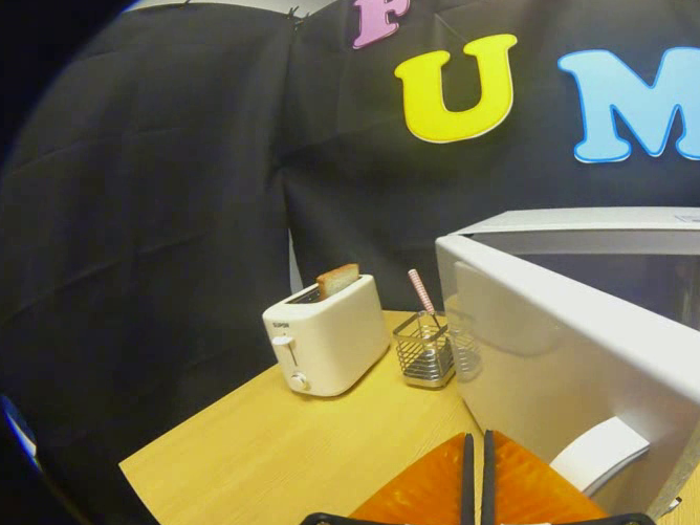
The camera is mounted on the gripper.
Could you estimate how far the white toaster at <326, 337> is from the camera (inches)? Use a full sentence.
Measured from the camera, the white toaster at <326, 337> is 19.4 in away.

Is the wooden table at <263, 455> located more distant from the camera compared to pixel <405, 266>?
No.

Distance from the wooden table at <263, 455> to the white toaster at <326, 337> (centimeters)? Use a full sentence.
The direct distance between the white toaster at <326, 337> and the wooden table at <263, 455> works out to 22.1 cm.

